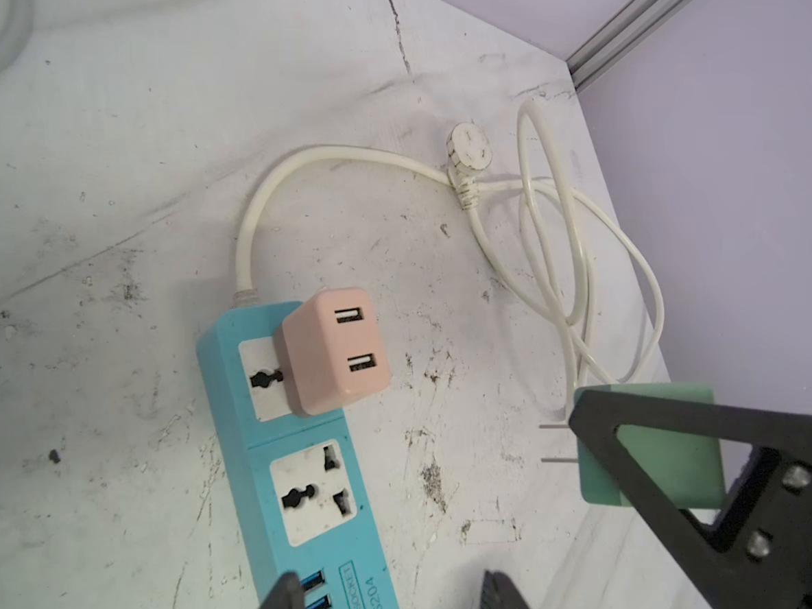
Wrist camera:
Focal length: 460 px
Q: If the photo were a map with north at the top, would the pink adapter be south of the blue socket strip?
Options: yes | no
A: no
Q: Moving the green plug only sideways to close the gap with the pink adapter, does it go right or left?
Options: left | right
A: left
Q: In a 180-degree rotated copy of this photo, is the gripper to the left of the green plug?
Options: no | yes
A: no
